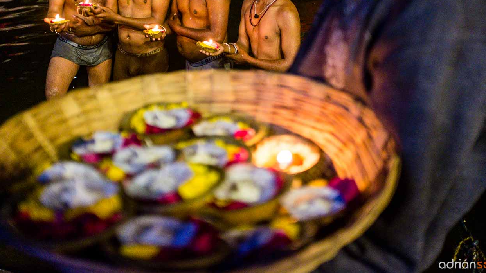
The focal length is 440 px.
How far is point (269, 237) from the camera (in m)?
1.512
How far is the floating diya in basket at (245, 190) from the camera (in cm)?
172.8
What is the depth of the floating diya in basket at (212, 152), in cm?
202.9
